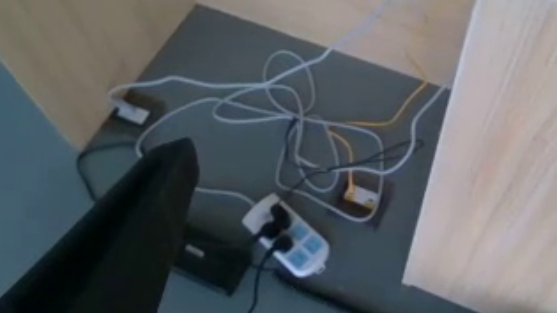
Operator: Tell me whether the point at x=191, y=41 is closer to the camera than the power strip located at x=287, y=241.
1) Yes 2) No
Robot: 2
